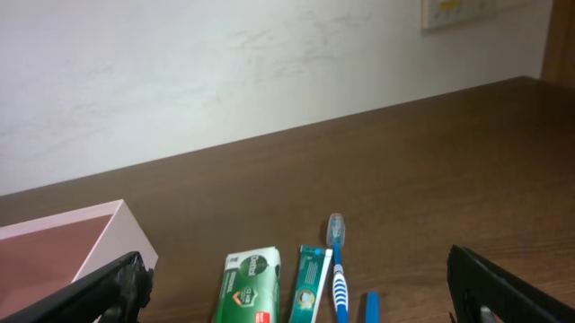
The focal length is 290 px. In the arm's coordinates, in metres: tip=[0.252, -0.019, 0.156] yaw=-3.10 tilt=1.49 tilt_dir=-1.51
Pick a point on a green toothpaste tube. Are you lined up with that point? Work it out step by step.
Green toothpaste tube: pixel (314, 259)
Going straight down, the gripper lands: below the image
Error right in the image ≈ -0.003 m
Error up in the image ≈ 0.142 m
Image right, in the arm's axes = (cos(yaw), sin(yaw)) = (cos(-3.10), sin(-3.10)) = (-0.999, -0.042)
Image up, in the arm's axes = (-sin(yaw), cos(yaw)) = (0.042, -0.999)
Move = error right × image right + error up × image up = -0.003 × (-0.999, -0.042) + 0.142 × (0.042, -0.999) = (0.009, -0.142) m
Goal = tip + move = (0.252, -0.019) + (0.009, -0.142) = (0.261, -0.161) m
Length of the move = √(0.009² + (-0.142)²) = 0.142 m
Lined up (within 0.02 m)? 0.142 ≥ 0.02, so no
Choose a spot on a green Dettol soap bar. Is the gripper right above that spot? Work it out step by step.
Green Dettol soap bar: pixel (248, 305)
Going straight down, the gripper lands: below the image
Error right in the image ≈ -0.060 m
Error up in the image ≈ 0.086 m
Image right, in the arm's axes = (cos(yaw), sin(yaw)) = (cos(-3.10), sin(-3.10)) = (-0.999, -0.042)
Image up, in the arm's axes = (-sin(yaw), cos(yaw)) = (0.042, -0.999)
Move = error right × image right + error up × image up = -0.060 × (-0.999, -0.042) + 0.086 × (0.042, -0.999) = (0.064, -0.083) m
Goal = tip + move = (0.252, -0.019) + (0.064, -0.083) = (0.316, -0.102) m
Length of the move = √(0.064² + (-0.083)²) = 0.105 m
Lined up (within 0.02 m)? 0.105 ≥ 0.02, so no
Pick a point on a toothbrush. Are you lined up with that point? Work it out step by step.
Toothbrush: pixel (336, 227)
Going straight down, the gripper lands: below the image
Error right in the image ≈ 0.025 m
Error up in the image ≈ 0.172 m
Image right, in the arm's axes = (cos(yaw), sin(yaw)) = (cos(-3.10), sin(-3.10)) = (-0.999, -0.042)
Image up, in the arm's axes = (-sin(yaw), cos(yaw)) = (0.042, -0.999)
Move = error right × image right + error up × image up = 0.025 × (-0.999, -0.042) + 0.172 × (0.042, -0.999) = (-0.018, -0.173) m
Goal = tip + move = (0.252, -0.019) + (-0.018, -0.173) = (0.234, -0.192) m
Length of the move = √((-0.018)² + (-0.173)²) = 0.174 m
Lined up (within 0.02 m)? 0.174 ≥ 0.02, so no
